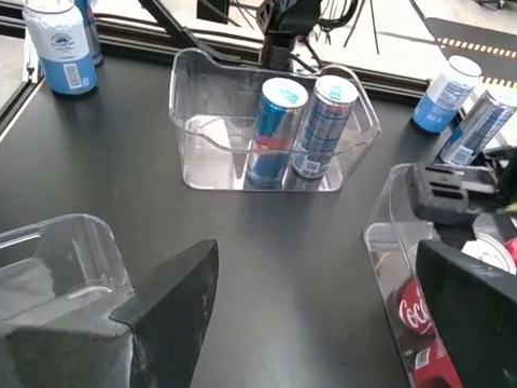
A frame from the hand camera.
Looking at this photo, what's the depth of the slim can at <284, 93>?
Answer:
Depth: 39.1 centimeters.
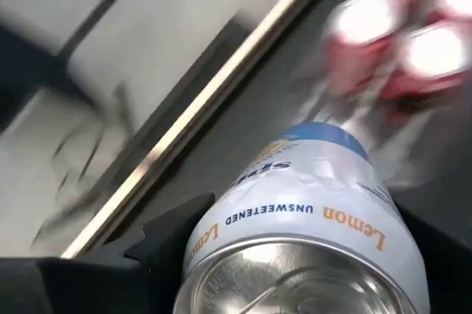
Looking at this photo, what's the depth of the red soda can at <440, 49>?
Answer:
Depth: 26.1 centimeters.
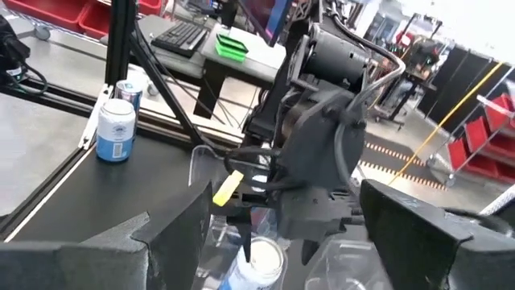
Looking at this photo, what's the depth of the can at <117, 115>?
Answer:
Depth: 50.0 centimeters.
